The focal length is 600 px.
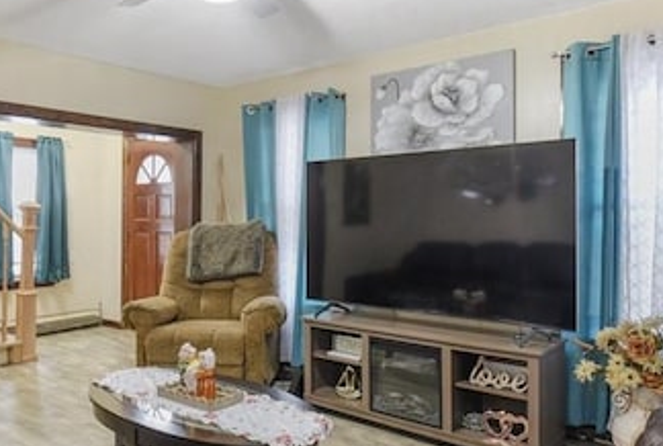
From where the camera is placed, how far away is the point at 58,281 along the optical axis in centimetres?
615

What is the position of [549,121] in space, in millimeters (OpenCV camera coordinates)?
(1220, -584, 3614)

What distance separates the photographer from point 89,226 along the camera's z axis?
21.2 feet

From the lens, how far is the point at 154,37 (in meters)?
3.71

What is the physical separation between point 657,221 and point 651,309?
45 cm

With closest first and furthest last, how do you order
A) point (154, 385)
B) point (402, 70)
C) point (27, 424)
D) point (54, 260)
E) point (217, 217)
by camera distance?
1. point (154, 385)
2. point (27, 424)
3. point (402, 70)
4. point (217, 217)
5. point (54, 260)

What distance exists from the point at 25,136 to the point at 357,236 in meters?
4.14

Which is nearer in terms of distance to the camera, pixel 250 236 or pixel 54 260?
pixel 250 236

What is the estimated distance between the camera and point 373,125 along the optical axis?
167 inches

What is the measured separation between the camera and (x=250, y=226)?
4.52 meters

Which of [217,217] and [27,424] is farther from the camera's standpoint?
[217,217]

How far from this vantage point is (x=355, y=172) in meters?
3.94

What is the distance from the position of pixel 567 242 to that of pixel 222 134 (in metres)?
3.00

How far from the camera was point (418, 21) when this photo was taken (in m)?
3.58

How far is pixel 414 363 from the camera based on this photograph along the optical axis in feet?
11.5

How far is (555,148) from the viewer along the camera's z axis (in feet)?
10.6

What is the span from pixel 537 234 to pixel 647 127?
77cm

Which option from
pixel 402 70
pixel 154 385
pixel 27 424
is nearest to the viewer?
pixel 154 385

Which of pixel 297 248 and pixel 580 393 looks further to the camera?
pixel 297 248

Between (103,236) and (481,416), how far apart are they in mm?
4638

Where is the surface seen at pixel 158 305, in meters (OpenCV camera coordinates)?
(-1.22, 0.58, 4.08)

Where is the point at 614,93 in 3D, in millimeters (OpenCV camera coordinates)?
(1456, -685, 3349)

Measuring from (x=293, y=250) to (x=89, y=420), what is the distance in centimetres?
187
